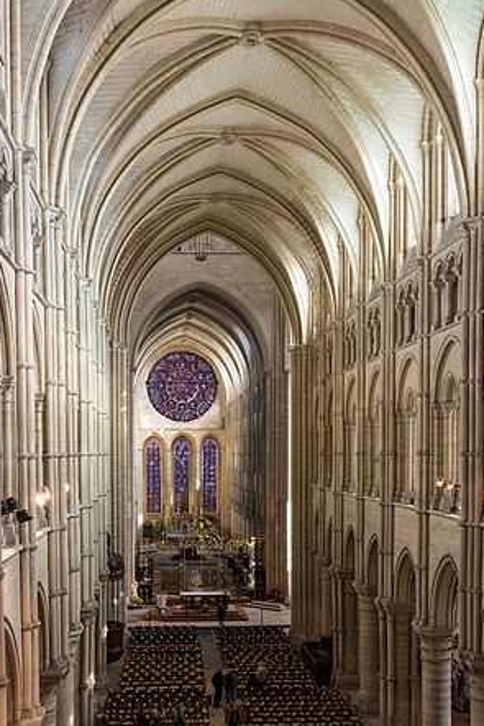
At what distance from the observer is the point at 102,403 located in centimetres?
4426

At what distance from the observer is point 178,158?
41.1 m

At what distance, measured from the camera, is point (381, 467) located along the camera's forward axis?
109ft

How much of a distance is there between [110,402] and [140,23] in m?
28.1

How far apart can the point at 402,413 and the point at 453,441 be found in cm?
517

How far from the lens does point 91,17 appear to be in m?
22.6

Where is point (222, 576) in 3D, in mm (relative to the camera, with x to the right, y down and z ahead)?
(-1384, 15017, 68638)

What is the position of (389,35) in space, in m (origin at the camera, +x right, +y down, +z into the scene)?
(3.84, -8.53, 26.07)

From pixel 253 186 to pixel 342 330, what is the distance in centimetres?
854

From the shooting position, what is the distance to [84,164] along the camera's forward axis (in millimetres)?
28896

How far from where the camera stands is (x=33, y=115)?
19053 millimetres

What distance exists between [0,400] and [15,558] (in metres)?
3.06

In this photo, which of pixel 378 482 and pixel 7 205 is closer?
pixel 7 205

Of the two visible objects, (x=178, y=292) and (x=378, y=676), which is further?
(x=178, y=292)

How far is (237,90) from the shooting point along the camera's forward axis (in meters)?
35.9

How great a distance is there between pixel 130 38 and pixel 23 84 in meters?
7.57

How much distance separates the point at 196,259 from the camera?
64381 mm

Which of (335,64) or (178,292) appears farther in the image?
(178,292)

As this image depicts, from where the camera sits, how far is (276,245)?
53.1 m

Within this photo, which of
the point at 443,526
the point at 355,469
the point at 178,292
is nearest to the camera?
the point at 443,526

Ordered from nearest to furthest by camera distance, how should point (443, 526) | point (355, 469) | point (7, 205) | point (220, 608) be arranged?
point (7, 205) < point (443, 526) < point (355, 469) < point (220, 608)

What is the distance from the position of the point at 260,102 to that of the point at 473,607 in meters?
20.6

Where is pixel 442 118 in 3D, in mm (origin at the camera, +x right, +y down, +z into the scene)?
(5155, -6290, 25742)
